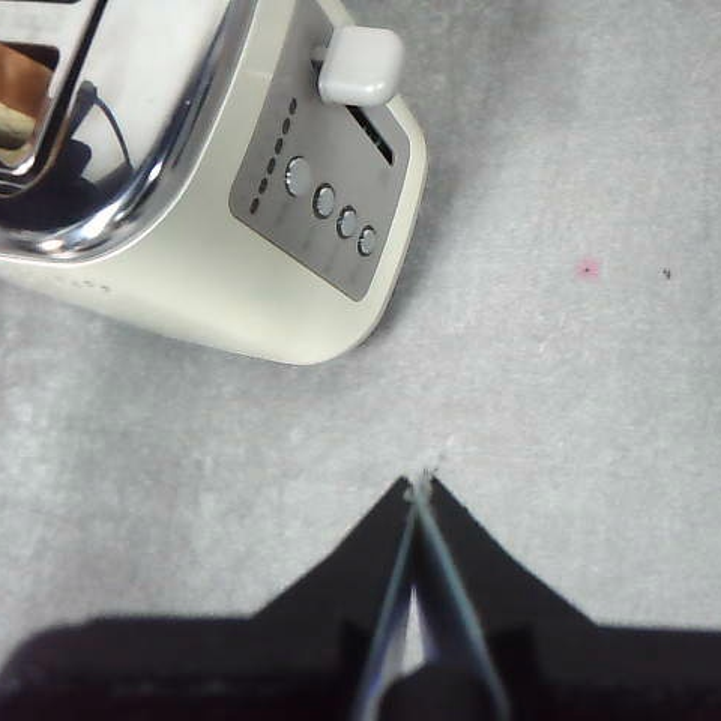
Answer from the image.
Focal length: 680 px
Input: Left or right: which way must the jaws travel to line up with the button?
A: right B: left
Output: B
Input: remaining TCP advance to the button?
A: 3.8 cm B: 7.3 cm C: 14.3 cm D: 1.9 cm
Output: C
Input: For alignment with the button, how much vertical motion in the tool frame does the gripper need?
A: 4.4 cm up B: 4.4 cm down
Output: A
